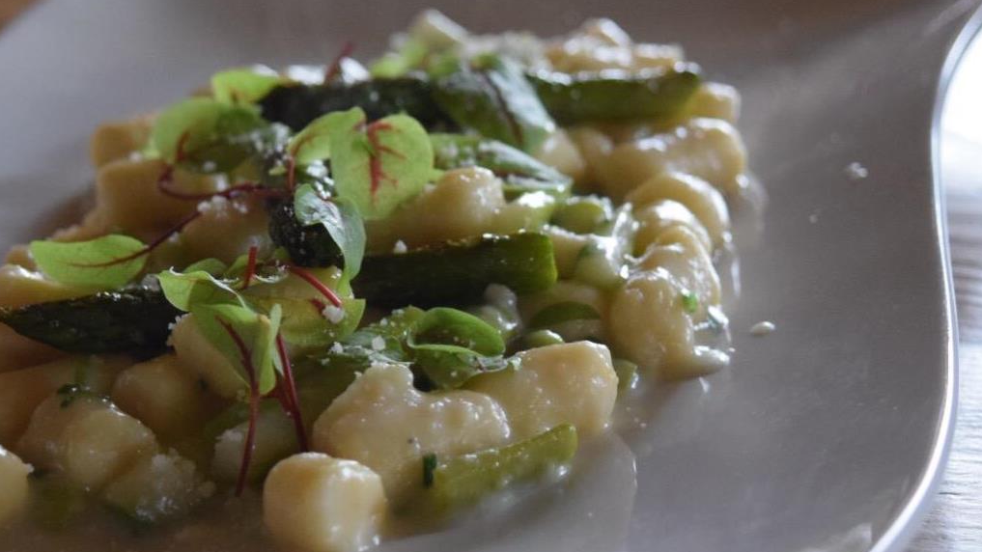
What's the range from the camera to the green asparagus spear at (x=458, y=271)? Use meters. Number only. 0.45
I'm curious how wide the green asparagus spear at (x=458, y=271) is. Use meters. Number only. 0.01
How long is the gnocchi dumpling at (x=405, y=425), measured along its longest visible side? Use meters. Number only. 0.03
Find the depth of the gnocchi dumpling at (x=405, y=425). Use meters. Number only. 0.41
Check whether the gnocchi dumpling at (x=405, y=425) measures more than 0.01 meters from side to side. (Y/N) Y
